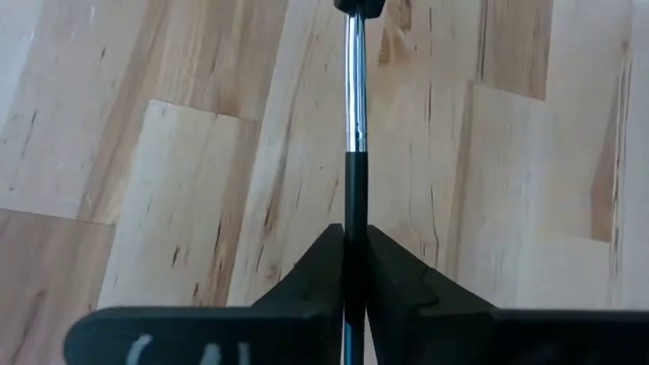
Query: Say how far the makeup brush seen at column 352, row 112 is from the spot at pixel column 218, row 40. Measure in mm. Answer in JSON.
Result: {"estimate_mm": 76}
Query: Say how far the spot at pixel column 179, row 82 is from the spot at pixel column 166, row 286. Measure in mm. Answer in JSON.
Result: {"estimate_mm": 78}
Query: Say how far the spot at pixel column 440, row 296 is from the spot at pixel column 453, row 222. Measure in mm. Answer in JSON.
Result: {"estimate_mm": 90}
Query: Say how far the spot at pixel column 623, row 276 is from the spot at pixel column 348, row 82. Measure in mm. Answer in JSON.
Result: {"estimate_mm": 172}
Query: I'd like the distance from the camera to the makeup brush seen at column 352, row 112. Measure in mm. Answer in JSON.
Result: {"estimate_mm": 91}
